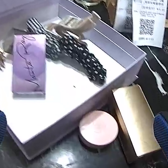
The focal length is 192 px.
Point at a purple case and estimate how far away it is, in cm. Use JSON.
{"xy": [29, 65], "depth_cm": 27.9}
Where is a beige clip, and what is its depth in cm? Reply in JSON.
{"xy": [73, 26], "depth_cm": 31.6}
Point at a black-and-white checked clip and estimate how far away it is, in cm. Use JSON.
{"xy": [79, 52], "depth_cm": 31.0}
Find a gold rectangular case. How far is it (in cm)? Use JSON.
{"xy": [137, 121], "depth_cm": 22.8}
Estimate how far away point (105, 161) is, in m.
0.223
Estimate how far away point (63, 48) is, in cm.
31.8
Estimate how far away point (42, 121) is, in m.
0.254
